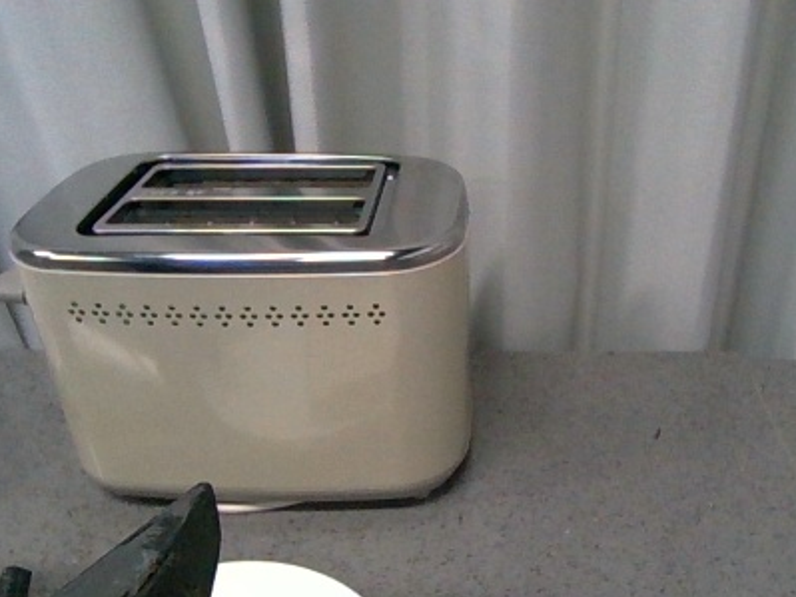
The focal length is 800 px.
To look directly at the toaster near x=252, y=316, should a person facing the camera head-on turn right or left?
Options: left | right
right
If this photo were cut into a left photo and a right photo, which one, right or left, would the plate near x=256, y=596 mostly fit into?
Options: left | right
left
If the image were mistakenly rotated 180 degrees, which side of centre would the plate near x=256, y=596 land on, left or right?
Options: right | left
right
